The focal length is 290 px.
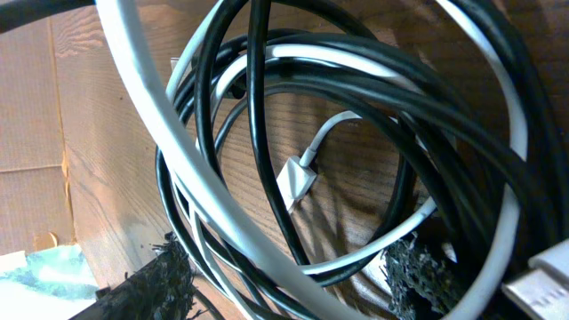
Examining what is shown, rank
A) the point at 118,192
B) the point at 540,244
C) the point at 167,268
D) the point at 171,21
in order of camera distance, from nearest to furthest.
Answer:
the point at 540,244
the point at 167,268
the point at 171,21
the point at 118,192

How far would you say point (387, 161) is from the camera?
0.309 ft

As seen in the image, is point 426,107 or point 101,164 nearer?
point 426,107

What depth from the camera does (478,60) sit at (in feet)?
0.240

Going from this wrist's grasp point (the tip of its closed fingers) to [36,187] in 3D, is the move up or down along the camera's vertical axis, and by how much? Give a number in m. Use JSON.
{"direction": "down", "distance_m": 0.034}

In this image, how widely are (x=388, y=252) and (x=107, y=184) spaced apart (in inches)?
16.46

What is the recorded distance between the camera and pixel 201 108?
8.0cm

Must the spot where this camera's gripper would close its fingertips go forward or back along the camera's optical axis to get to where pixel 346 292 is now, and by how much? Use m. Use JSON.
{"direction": "forward", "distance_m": 0.019}

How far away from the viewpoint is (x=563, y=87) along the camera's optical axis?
2.46 inches

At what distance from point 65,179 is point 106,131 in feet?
1.614

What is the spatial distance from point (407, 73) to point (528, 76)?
0.026m

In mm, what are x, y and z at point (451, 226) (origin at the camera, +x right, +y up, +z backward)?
(42, -17, -71)

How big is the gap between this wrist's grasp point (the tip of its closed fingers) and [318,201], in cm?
3.3

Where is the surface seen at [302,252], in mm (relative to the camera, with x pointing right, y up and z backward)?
(7, -33, -102)

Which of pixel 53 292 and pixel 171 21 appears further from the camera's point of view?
pixel 53 292

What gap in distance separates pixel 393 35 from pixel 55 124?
2.761 ft

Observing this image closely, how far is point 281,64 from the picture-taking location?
0.085 meters

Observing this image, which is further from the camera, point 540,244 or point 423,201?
point 423,201

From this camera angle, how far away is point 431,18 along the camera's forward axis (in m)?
0.080

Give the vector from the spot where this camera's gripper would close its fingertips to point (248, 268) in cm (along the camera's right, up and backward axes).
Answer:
(-1.2, -0.5, -1.1)

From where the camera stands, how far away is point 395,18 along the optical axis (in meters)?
0.087

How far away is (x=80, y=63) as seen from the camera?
447mm

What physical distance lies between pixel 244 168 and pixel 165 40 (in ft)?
0.405

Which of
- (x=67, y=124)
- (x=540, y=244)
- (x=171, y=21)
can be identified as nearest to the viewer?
(x=540, y=244)

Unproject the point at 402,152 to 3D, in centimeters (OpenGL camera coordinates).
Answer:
(3.2, 0.2, -7.6)

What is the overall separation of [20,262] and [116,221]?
56.8cm

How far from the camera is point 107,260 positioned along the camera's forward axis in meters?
0.465
